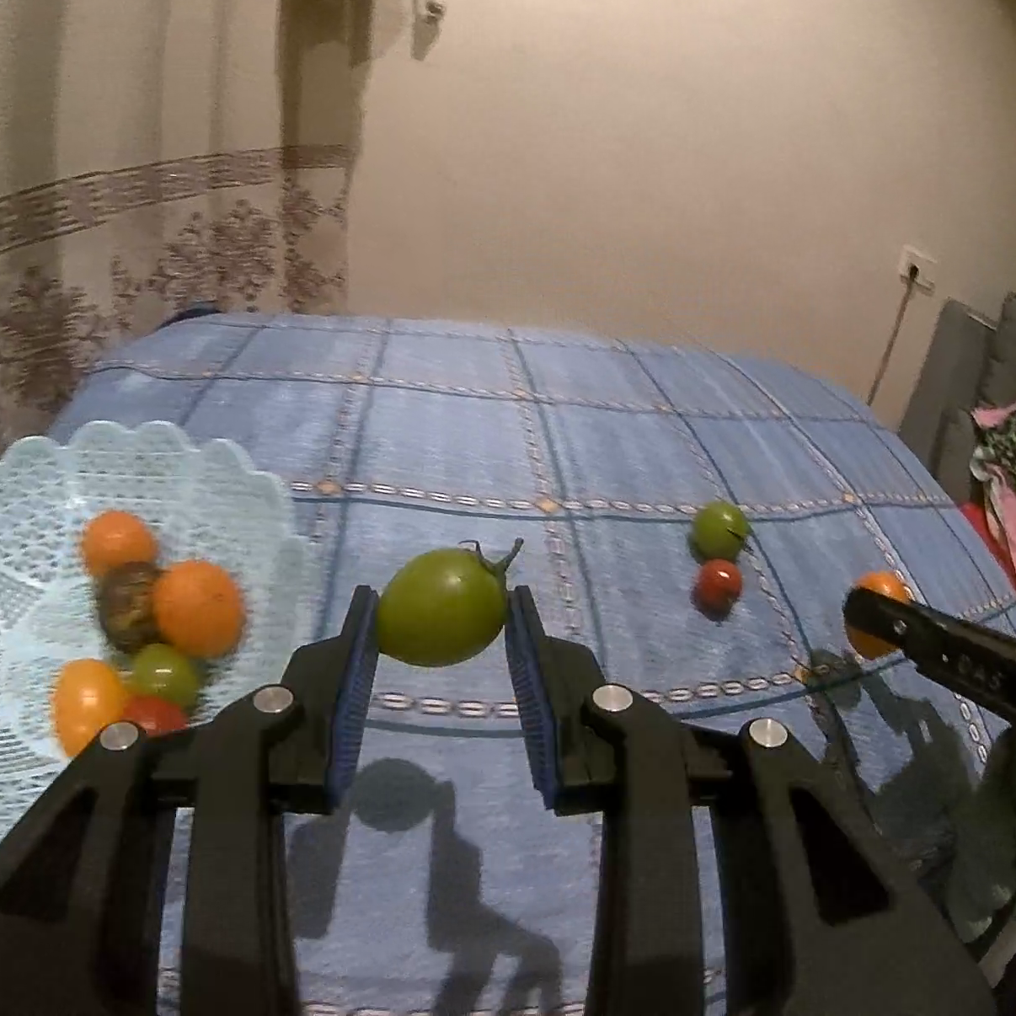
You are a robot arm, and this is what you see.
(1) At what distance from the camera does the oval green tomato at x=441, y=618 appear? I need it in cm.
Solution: 10.4 centimeters.
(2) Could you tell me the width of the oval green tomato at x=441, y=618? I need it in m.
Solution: 0.028 meters.
